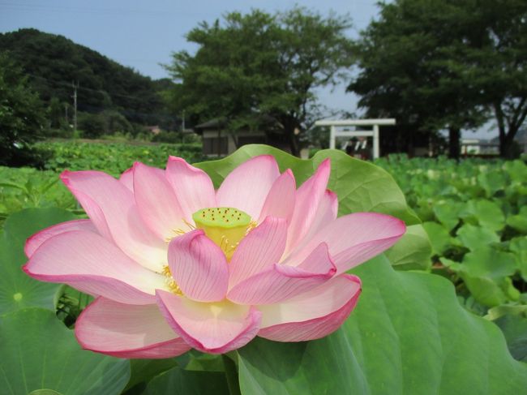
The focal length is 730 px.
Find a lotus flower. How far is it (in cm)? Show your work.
Pixel: (208, 256)
Endpoints: (27, 263), (403, 230)
Span in pixels = sqrt((403 - 27)^2 + (263 - 230)^2) = 377 px
True span: about 23.3 cm
Distance = focal length * true span / span in pixels = 730 * 23.3 / 377 = 45.1 cm
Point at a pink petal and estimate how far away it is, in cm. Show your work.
Pixel: (93, 268)
Endpoints: (35, 251), (166, 287)
Span in pixels = sqrt((166 - 35)^2 + (287 - 251)^2) = 136 px
True span: about 8.4 cm
Distance = focal length * true span / span in pixels = 730 * 8.4 / 136 = 45.1 cm
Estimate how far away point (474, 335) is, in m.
0.455
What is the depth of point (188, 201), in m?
0.459
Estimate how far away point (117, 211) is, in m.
0.455
